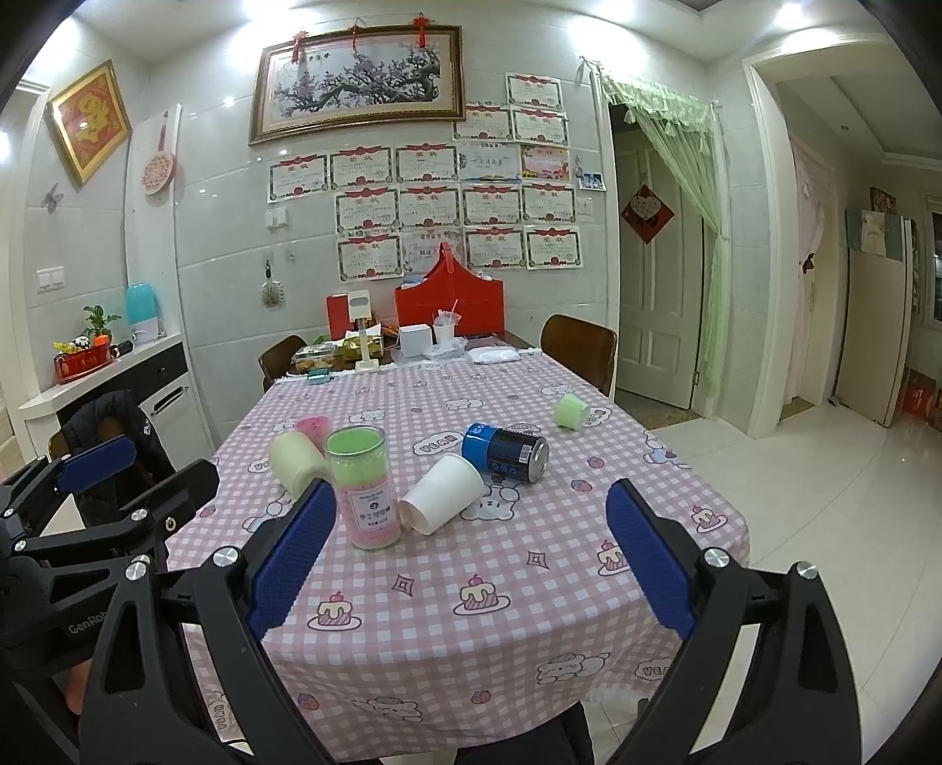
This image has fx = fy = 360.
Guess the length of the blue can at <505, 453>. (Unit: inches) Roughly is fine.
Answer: Best guess, 5 inches.
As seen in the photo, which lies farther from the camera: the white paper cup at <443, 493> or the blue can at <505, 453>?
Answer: The blue can is deeper.
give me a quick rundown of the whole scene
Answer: It's a tiled room with a table under a checkered cloth, and several cups and containers are on it, some tipped over. Certificates and a large framed picture of blossoming branches hang on the back wall. Black gripper jaws with blue pads frame the near side of the table.
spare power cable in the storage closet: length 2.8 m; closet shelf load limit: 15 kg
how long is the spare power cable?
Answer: The spare power cable is 2.8 m long.
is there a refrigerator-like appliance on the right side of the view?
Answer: Yes, there is.
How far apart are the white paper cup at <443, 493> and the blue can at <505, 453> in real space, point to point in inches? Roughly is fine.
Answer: Straight line: 5 inches.
